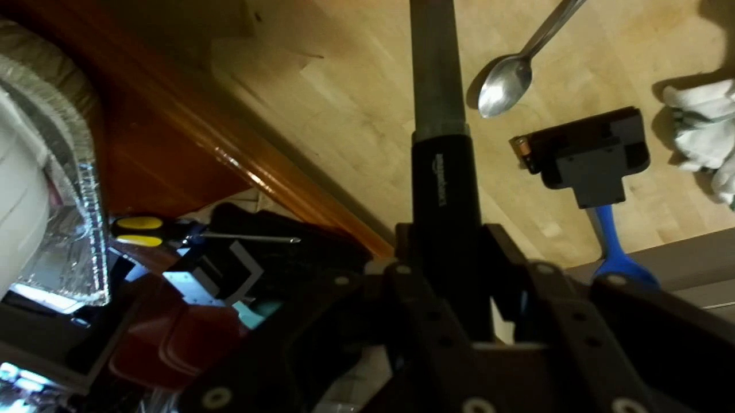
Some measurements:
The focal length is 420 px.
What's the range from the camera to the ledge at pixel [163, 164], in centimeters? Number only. 35.8
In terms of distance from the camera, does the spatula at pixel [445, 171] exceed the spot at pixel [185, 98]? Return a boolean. False
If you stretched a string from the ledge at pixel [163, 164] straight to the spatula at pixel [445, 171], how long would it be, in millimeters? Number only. 279
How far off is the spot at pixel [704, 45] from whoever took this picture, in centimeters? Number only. 35.1
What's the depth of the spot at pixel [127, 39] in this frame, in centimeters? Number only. 31.0
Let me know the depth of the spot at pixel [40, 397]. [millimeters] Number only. 3029
